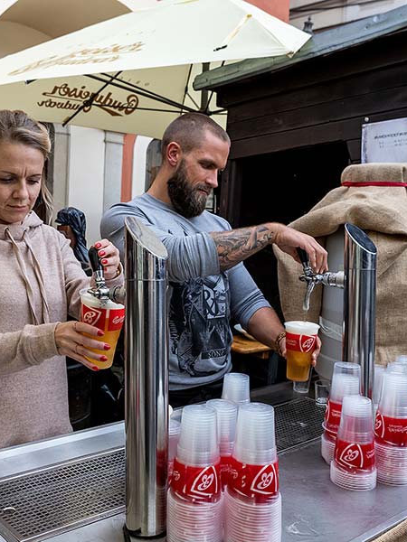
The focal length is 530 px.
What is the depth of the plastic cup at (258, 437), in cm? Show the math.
Opposite edges: (255, 402), (255, 465)
Actual span ~ 9.6 cm
Span in pixels = 465 - 402 = 63 px
Distance from the camera = focal length * actual span / span in pixels = 530 * 9.6 / 63 = 80.8 cm
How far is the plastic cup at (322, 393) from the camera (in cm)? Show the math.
Opposite edges: (321, 380), (321, 407)
Actual span ~ 8.5 cm
Span in pixels = 407 - 380 = 27 px
Distance from the camera = focal length * actual span / span in pixels = 530 * 8.5 / 27 = 166.9 cm
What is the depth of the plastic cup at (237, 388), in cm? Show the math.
Opposite edges: (238, 372), (238, 405)
Actual span ~ 7.2 cm
Span in pixels = 405 - 372 = 33 px
Distance from the camera = focal length * actual span / span in pixels = 530 * 7.2 / 33 = 115.6 cm
